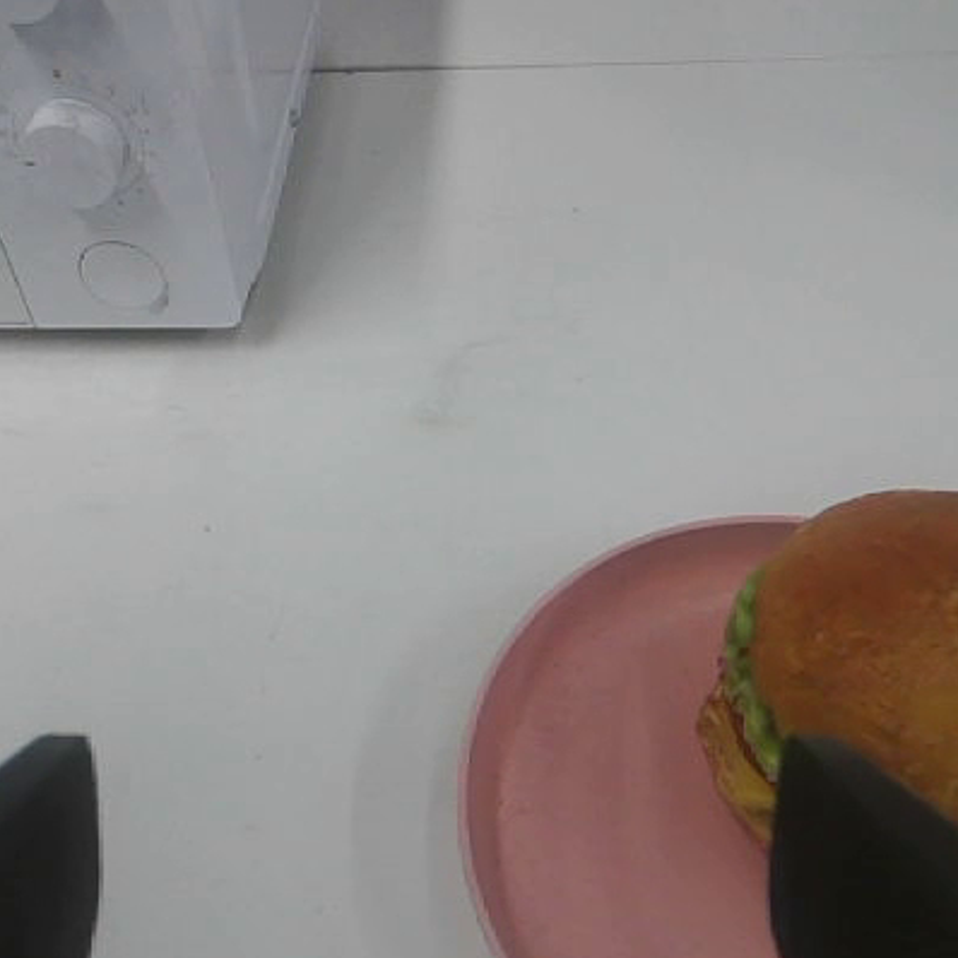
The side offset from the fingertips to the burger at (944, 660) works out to 12.5 cm right.
